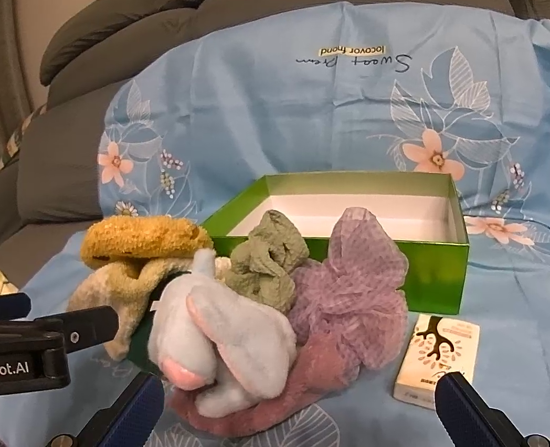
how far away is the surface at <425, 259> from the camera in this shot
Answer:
approximately 23.4 cm
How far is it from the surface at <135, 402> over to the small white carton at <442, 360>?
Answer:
approximately 19.3 cm
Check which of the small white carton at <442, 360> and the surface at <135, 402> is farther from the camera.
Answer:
the small white carton at <442, 360>
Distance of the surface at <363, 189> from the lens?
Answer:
approximately 43.5 cm
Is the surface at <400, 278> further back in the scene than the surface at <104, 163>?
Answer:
no
